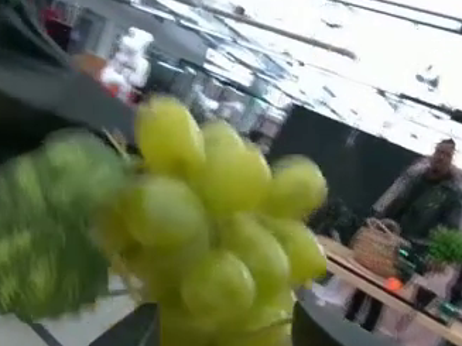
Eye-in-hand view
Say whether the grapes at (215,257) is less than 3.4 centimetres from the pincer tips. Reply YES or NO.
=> YES.
